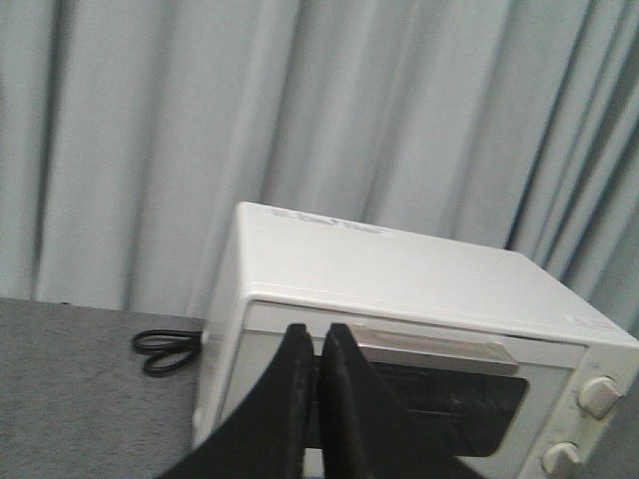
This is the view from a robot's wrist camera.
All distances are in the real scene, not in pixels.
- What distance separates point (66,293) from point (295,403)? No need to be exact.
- Around 62 centimetres, point to point.
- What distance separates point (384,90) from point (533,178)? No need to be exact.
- Around 27 centimetres, point to point.
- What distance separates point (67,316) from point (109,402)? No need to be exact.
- Around 16 centimetres, point to point.
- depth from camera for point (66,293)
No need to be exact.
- That's 62 centimetres.
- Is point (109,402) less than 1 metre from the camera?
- Yes.
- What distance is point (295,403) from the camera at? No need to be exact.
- It's about 8 centimetres away.
